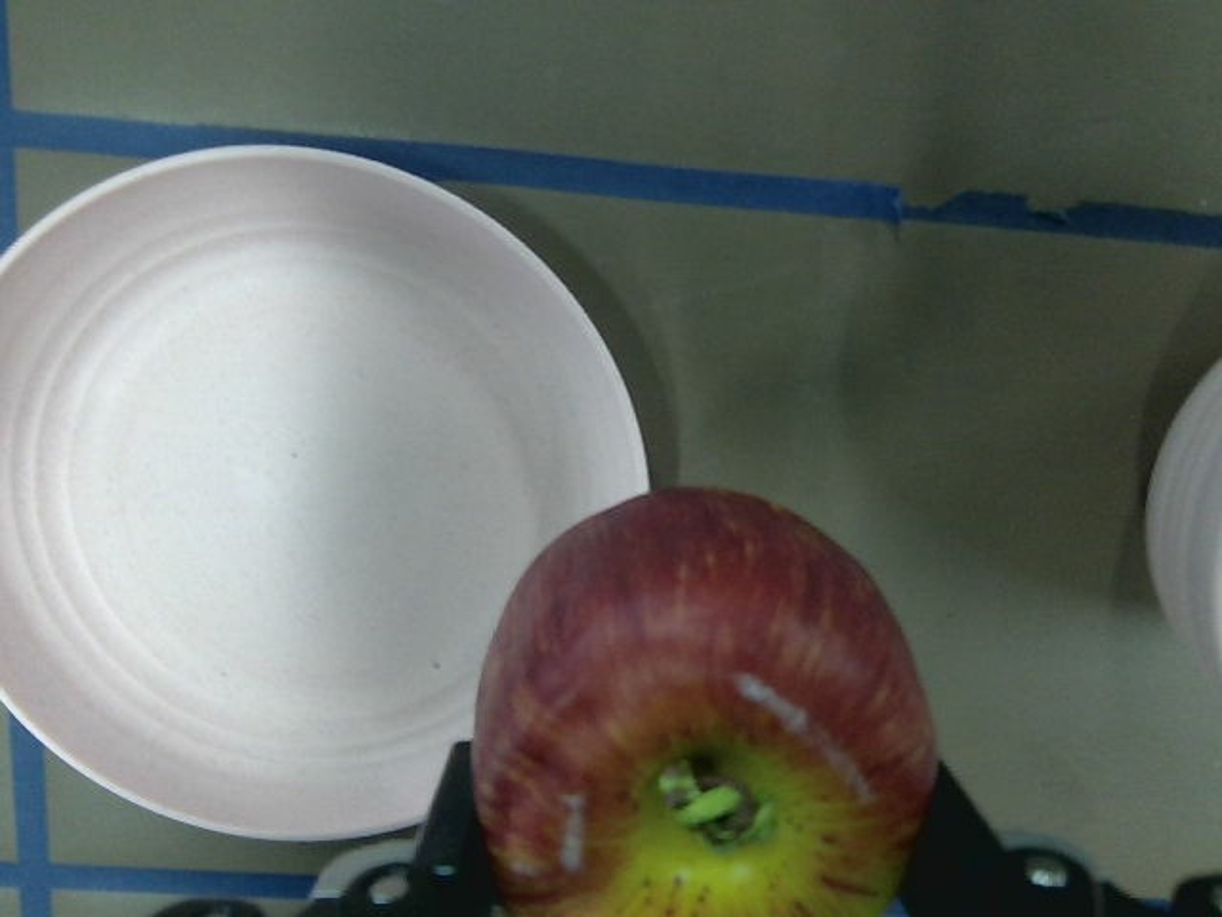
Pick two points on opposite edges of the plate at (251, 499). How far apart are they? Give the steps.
Actual size ≈ 20.1 cm
Edge pixels: (324, 153), (324, 839)
Apparent size = 839 - 153 = 686 px
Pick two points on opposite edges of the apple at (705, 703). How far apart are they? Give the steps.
Actual size ≈ 6.5 cm
Edge pixels: (480, 703), (927, 703)
Apparent size = 927 - 480 = 447 px
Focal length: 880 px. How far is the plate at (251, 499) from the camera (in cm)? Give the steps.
Distance from the camera = focal length * actual size / apparent size = 880 * 20.1 / 686 = 25.8 cm
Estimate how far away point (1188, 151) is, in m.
0.262
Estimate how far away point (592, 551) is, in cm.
13.1
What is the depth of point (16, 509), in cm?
25.8
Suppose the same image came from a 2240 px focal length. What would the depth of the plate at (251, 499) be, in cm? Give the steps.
Distance from the camera = focal length * actual size / apparent size = 2240 * 20.1 / 686 = 65.6 cm
